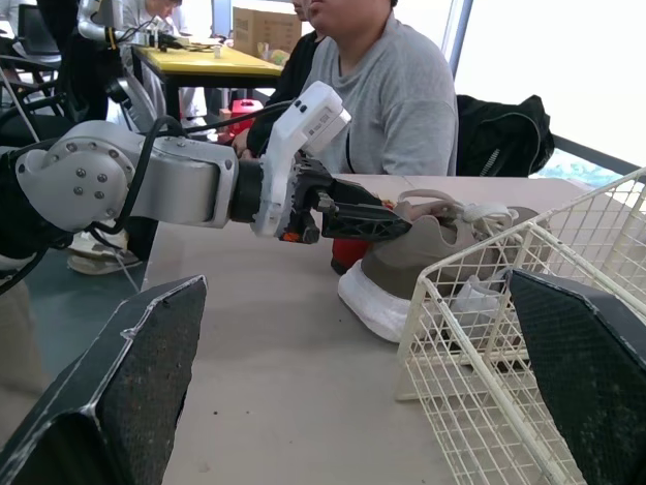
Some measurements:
Query: Work out how far the spot at (x=109, y=126) is from the camera's viewpoint.
Result: ~26.9 cm
Query: what's the real distance the spot at (x=453, y=230) to the spot at (x=110, y=326)
Result: ~31.0 cm
Query: Estimate the true distance between the spot at (x=530, y=142) and the spot at (x=109, y=126).
Result: ~87.0 cm
